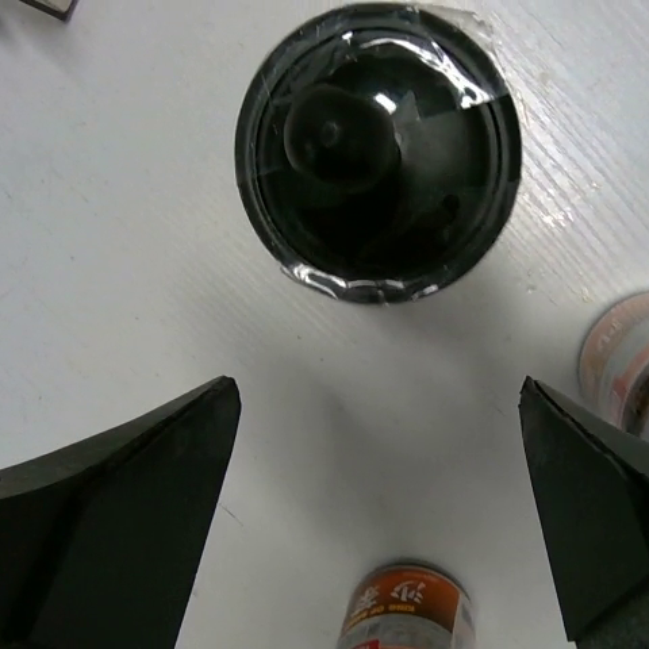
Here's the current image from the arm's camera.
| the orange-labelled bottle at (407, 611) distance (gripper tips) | 12.2 centimeters |
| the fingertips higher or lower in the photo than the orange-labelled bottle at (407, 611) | higher |
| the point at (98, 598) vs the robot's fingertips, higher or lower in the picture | lower |
